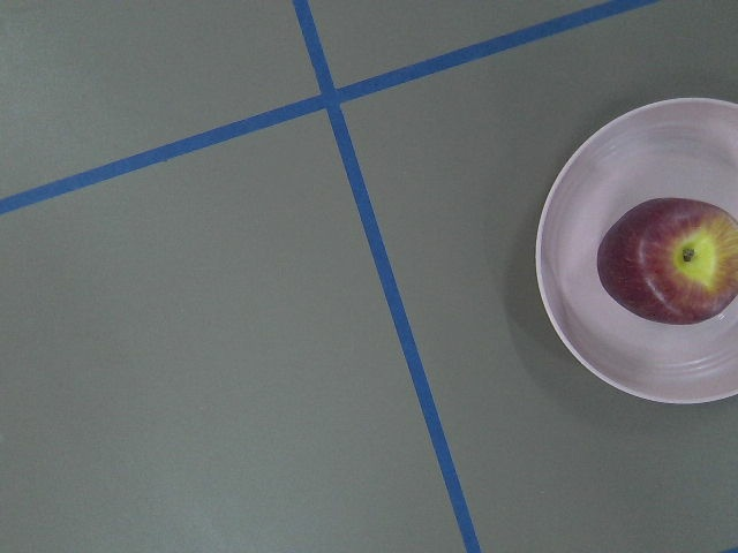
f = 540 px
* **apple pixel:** column 671, row 259
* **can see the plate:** 1
